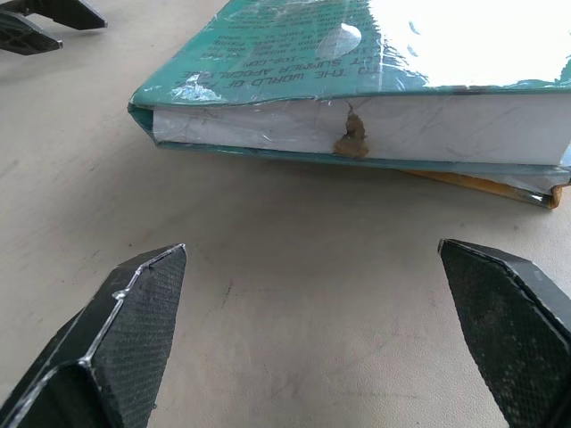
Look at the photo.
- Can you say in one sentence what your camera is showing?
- A teal hardcover book with a brown patch on its page edges lies on a grey-beige surface, with dark gripper fingers in the foreground.
- What's the camera's distance to the surface at 280,379?
- 113 millimetres
- Depth check: is the surface at 519,309 in front of the surface at 295,287 from the camera's point of view?
- Yes
- What's the depth to the point at pixel 500,185?
- 149 millimetres
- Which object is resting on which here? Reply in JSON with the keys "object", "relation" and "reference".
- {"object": "teal hardcover book", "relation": "on", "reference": "grey-beige surface"}
- Give the 3D distance separating the point at pixel 500,185 and the surface at 223,199.
- 123 millimetres
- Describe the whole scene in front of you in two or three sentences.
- A worn teal book with a shiny cover lies flat on a scuffed grey-beige surface, its pale page edges marked by a brown patch, and a brownish edge shows beneath it on the right. My two black gripper fingers reach in from the lower left and lower right. Another dark object is partly visible in the top left corner.
